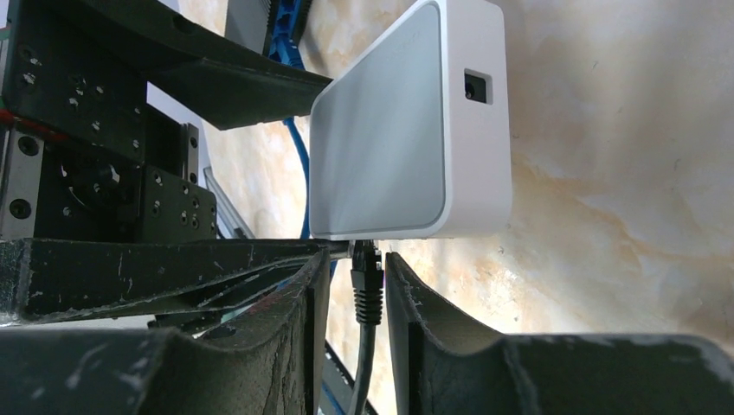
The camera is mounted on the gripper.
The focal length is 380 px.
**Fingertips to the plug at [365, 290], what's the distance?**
About 0.5 in from the plug at [365, 290].

